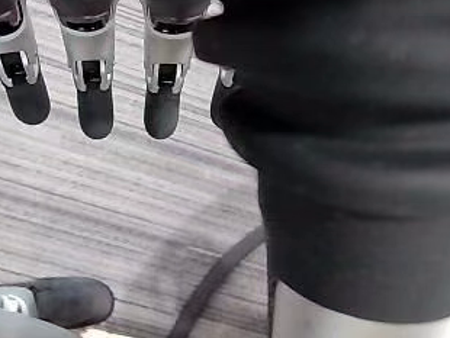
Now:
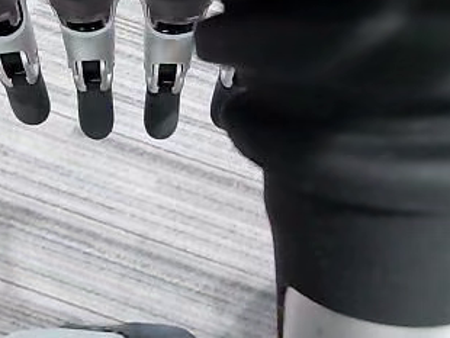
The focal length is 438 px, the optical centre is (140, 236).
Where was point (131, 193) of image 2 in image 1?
[35, 150]
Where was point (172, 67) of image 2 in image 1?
on the gripper
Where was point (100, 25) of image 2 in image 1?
on the gripper
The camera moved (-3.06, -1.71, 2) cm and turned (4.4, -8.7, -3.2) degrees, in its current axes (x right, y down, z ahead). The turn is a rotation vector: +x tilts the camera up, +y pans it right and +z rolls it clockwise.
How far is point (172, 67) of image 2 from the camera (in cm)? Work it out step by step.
Same point in image 1: it moves with the camera, so can't triangulate
Depth by eye ≈ 17.8 cm
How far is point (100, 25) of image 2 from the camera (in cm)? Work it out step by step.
Same point in image 1: it moves with the camera, so can't triangulate
Depth by eye ≈ 16.3 cm
